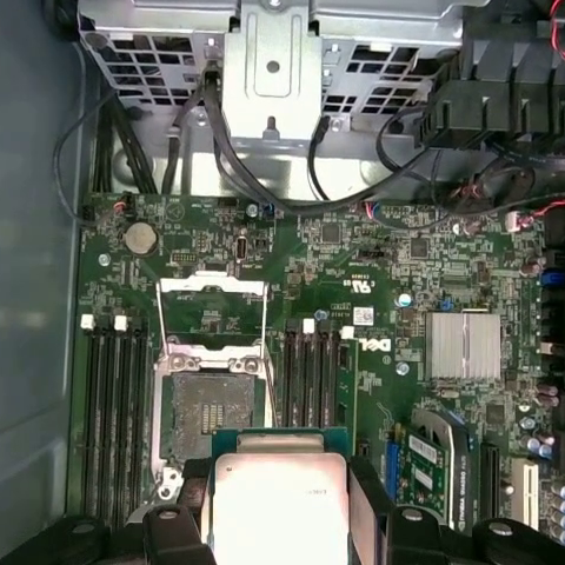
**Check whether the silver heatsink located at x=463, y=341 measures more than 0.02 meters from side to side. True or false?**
True.

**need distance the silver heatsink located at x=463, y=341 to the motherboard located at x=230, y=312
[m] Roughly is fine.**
0.15 meters.

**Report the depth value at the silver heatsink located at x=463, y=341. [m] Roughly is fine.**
0.29 meters.

